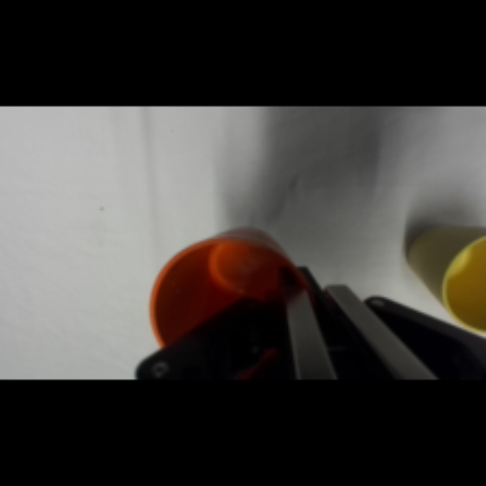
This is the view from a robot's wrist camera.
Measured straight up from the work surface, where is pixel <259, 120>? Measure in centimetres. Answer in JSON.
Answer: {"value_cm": 0.0}
